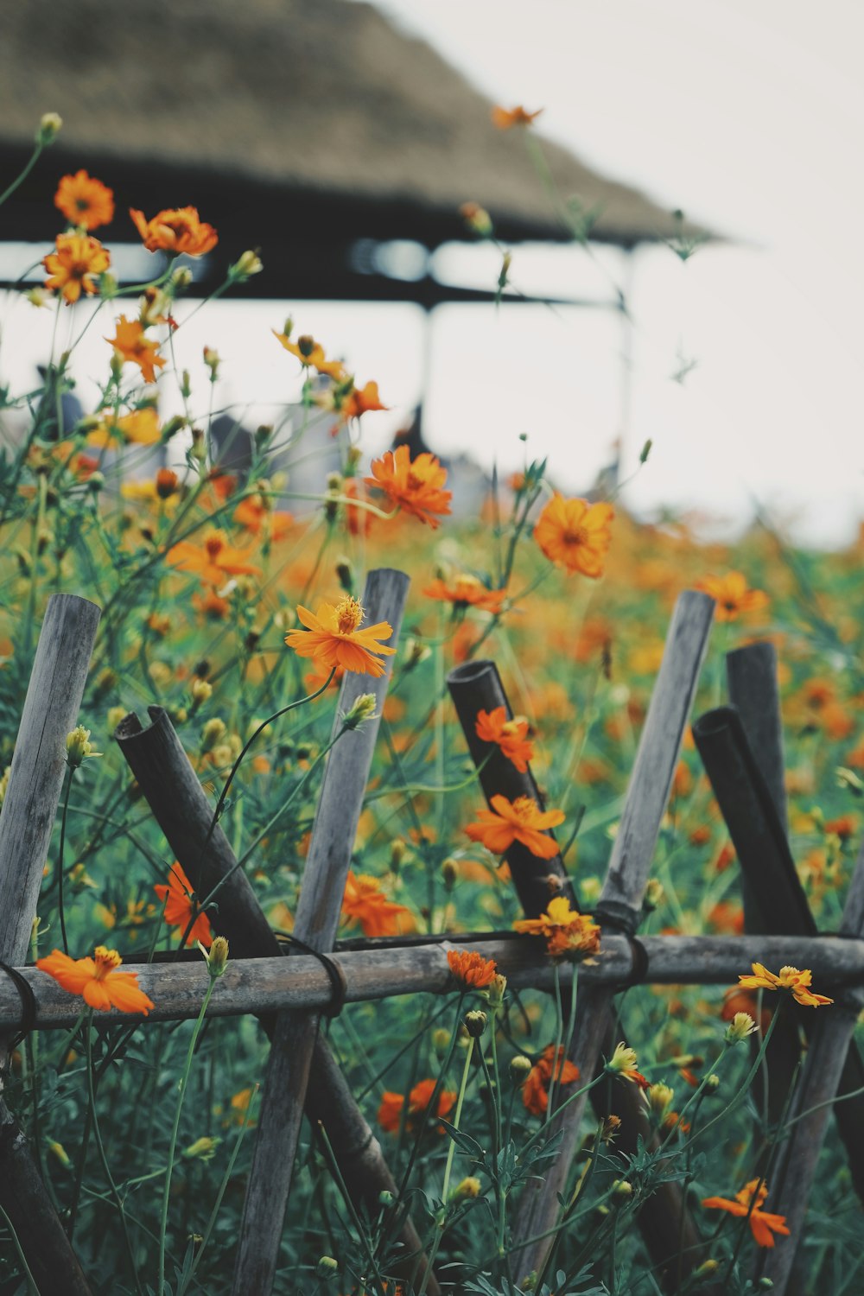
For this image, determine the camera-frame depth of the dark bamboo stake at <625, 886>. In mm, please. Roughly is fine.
The dark bamboo stake at <625, 886> sits about 973 millimeters away.
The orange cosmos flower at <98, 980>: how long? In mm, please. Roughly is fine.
Somewhere around 53 millimeters.
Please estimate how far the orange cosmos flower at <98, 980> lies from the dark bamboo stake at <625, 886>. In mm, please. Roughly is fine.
Roughly 351 millimeters.
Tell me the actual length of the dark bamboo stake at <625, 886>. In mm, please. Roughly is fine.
I'd guess 395 millimeters.
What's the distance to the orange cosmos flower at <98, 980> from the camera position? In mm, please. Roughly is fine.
It's roughly 725 millimeters from the lens.
